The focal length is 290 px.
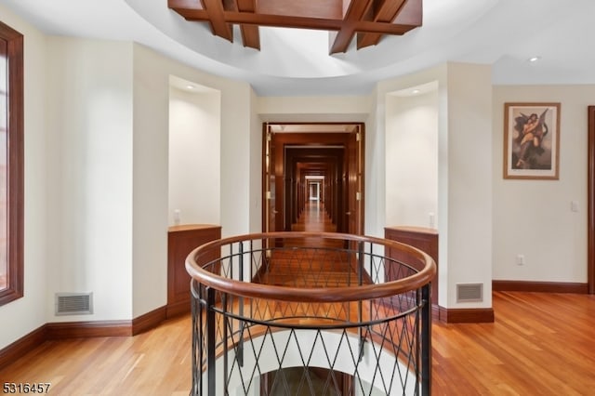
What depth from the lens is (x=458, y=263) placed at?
9.80 feet

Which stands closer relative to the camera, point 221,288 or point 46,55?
point 221,288

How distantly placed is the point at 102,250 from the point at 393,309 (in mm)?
3035

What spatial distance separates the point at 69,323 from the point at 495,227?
4821 millimetres

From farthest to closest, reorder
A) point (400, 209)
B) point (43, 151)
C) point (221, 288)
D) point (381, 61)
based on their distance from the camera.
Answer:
point (400, 209) > point (381, 61) > point (43, 151) > point (221, 288)

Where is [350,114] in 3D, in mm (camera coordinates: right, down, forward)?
(732, -1159, 4035)

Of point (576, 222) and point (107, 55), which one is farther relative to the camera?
point (576, 222)

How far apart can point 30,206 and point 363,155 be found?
3761mm

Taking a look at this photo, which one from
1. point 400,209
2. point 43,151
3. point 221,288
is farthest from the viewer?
point 400,209

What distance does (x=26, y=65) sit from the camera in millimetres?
2344

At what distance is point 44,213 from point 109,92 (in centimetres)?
120

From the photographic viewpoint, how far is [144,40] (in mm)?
2566

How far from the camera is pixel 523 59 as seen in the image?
3.04m

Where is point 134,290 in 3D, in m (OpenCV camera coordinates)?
(-1.50, 0.85, 2.66)

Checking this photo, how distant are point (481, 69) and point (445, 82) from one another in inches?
15.9

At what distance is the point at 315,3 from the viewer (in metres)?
2.38

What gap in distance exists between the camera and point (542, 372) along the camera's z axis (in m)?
2.19

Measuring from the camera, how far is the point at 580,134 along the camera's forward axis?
12.1ft

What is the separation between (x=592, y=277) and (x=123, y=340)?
5429 millimetres

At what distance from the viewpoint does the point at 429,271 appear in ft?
4.86

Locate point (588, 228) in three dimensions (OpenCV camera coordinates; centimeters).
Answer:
(370, 38, 368)

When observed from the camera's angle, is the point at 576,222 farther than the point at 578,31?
Yes

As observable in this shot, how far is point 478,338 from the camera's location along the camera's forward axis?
267 cm
